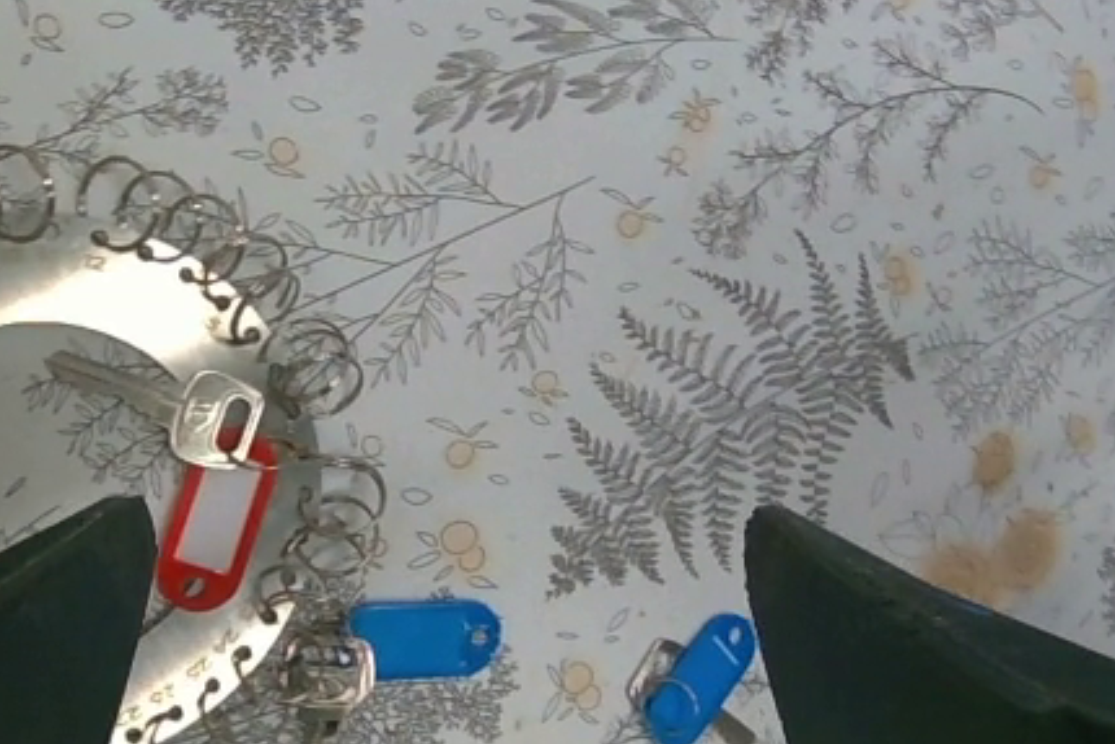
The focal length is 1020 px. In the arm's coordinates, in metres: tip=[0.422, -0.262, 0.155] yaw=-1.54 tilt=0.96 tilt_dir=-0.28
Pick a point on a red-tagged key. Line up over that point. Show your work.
Red-tagged key: pixel (206, 545)
Where the gripper would land: (255, 474)
Offset right in the image ≈ -0.013 m
Offset up in the image ≈ -0.019 m
Image right, in the arm's axes = (cos(yaw), sin(yaw)) = (cos(-1.54), sin(-1.54)) = (0.031, -1.000)
Image up, in the arm's axes = (-sin(yaw), cos(yaw)) = (1.000, 0.031)
Move = offset right × image right + offset up × image up = -0.013 × (0.031, -1.000) + (-0.019) × (1.000, 0.031) = (-0.019, 0.012) m
Goal = tip + move = (0.422, -0.262) + (-0.019, 0.012) = (0.403, -0.250) m
Distance to move = √((-0.019)² + 0.012²) = 0.022 m
Lined up before the move (within 0.02 m)? 0.022 ≥ 0.02, so no
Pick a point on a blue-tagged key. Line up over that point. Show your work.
Blue-tagged key: pixel (426, 639)
Where the gripper would land: (255, 474)
Offset right in the image ≈ 0.049 m
Offset up in the image ≈ -0.048 m
Image right, in the arm's axes = (cos(yaw), sin(yaw)) = (cos(-1.54), sin(-1.54)) = (0.031, -1.000)
Image up, in the arm's axes = (-sin(yaw), cos(yaw)) = (1.000, 0.031)
Move = offset right × image right + offset up × image up = 0.049 × (0.031, -1.000) + (-0.048) × (1.000, 0.031) = (-0.046, -0.050) m
Goal = tip + move = (0.422, -0.262) + (-0.046, -0.050) = (0.376, -0.312) m
Distance to move = √((-0.046)² + (-0.050)²) = 0.068 m
Lined up before the move (within 0.02 m)? 0.068 ≥ 0.02, so no
